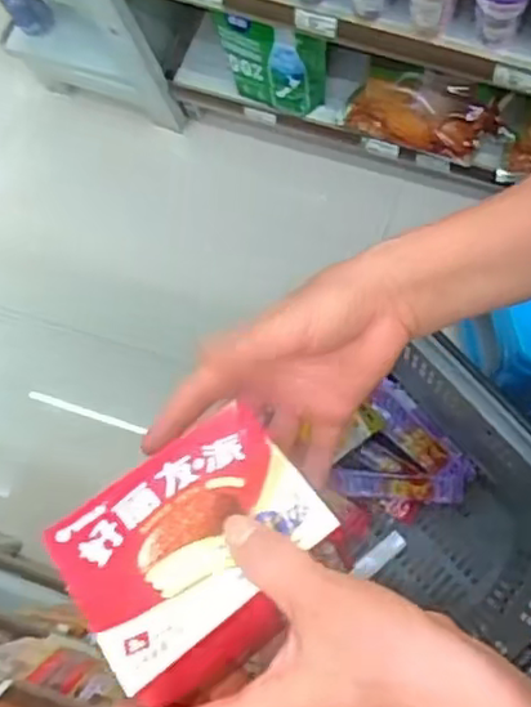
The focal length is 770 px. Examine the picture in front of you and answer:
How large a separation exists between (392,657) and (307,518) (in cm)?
7.0

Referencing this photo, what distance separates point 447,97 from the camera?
1.234 meters

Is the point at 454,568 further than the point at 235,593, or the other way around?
the point at 454,568

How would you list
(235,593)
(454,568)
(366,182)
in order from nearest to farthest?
(235,593), (454,568), (366,182)

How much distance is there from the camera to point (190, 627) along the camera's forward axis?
0.339 meters

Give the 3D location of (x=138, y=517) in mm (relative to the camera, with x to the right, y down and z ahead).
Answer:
(-54, 72, 373)

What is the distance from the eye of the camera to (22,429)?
1.582 metres

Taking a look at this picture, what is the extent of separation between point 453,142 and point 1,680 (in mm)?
980

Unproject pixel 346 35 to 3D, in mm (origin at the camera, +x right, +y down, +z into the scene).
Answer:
(116, -459, 1058)

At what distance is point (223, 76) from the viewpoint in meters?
1.413

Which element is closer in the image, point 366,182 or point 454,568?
point 454,568

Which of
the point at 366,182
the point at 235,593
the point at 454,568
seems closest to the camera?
the point at 235,593

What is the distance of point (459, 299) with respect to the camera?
41.0 centimetres

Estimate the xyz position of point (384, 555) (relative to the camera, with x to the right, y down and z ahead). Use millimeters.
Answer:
(203, 327, 1285)

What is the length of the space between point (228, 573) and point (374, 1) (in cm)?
86.0

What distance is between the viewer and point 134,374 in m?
1.504

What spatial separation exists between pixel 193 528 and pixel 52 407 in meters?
1.260

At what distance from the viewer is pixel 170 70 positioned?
1.481 meters

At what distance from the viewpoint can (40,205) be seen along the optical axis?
1.643 metres

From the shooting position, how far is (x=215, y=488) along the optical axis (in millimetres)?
371

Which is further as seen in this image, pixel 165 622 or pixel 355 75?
pixel 355 75

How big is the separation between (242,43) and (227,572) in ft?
3.626

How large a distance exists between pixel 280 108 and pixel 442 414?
630 mm
